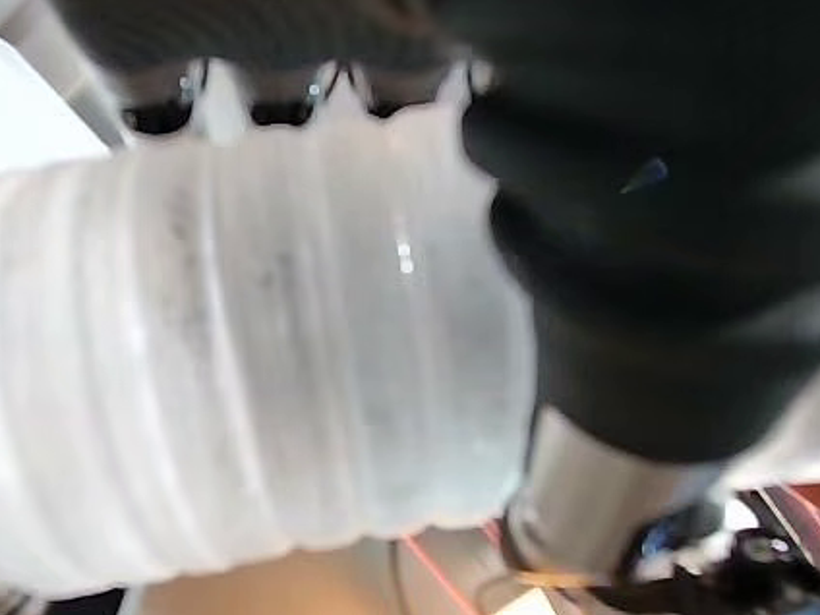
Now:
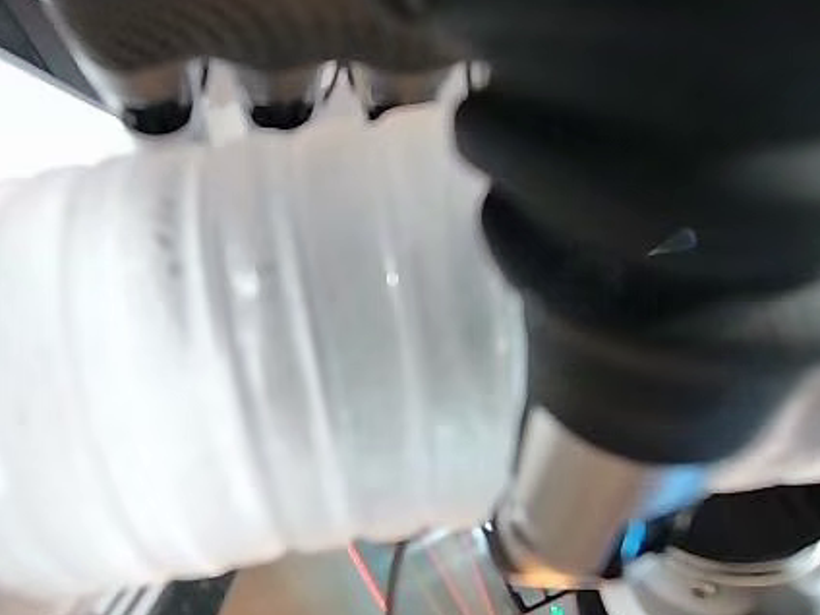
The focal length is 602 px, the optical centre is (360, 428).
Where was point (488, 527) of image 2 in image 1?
on the gripper
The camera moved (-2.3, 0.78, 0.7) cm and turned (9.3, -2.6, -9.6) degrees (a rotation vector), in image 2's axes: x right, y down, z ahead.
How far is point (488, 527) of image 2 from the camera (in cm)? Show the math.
Same point in image 1: it moves with the camera, so can't triangulate
Estimated depth ≈ 10.9 cm
